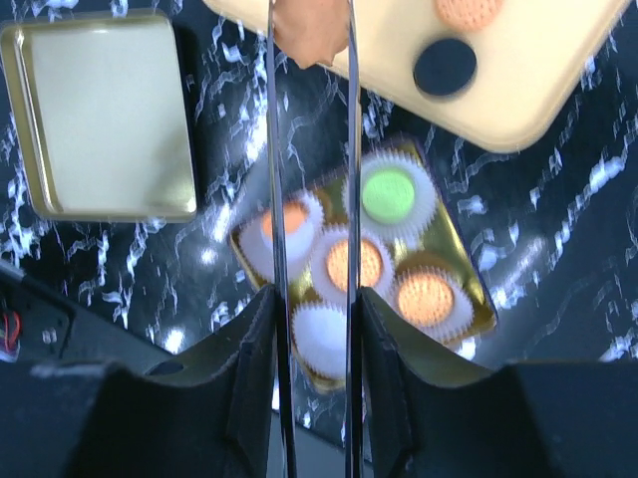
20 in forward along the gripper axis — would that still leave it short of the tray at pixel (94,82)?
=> Nope
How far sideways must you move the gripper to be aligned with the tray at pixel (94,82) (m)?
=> Left by 0.208 m
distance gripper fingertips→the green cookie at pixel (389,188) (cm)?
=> Approximately 19.7 cm
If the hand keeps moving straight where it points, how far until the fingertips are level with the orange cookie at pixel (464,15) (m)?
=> Approximately 0.231 m
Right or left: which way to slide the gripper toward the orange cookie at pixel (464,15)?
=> Right
